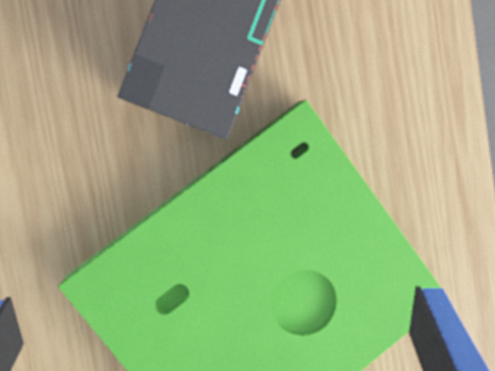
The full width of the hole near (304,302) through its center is 3.9 centimetres.
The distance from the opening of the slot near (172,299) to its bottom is 0.7 centimetres.
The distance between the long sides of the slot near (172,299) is 1.1 centimetres.
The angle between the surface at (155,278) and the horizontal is 0°.
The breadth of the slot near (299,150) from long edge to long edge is 0.6 centimetres.
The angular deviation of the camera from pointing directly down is 9°.
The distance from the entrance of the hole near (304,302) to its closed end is 0.5 centimetres.
